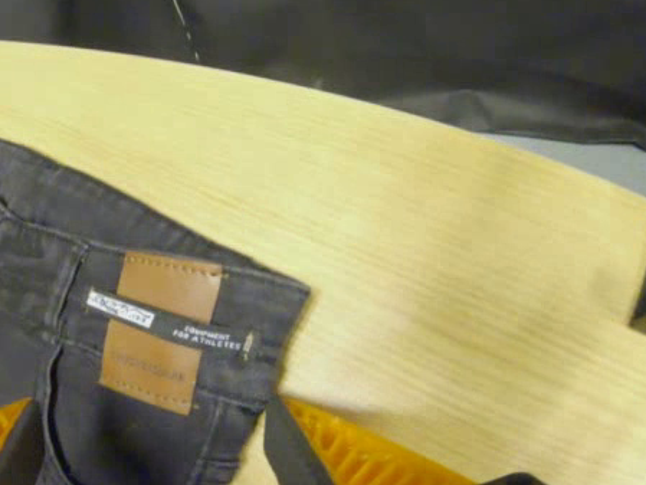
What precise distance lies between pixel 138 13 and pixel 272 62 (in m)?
0.298

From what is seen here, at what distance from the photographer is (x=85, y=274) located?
0.186 meters

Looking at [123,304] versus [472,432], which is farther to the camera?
[123,304]

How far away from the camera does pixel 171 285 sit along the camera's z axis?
18.0 centimetres

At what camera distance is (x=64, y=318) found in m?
0.179

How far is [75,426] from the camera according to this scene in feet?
0.529

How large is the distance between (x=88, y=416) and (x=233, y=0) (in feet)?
2.581

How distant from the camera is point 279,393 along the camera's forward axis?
0.551 feet

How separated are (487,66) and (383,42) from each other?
8.59 inches

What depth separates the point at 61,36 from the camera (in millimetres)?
505

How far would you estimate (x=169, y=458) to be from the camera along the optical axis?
15.5cm

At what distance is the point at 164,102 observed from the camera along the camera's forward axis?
225mm

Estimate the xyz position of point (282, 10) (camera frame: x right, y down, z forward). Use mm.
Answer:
(-40, -465, 736)

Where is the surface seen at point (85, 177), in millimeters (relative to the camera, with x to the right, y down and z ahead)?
(-120, -38, 212)

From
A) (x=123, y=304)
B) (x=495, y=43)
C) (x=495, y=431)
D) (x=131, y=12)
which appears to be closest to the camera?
(x=495, y=431)

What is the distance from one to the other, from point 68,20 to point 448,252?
61.7 cm

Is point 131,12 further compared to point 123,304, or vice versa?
point 131,12
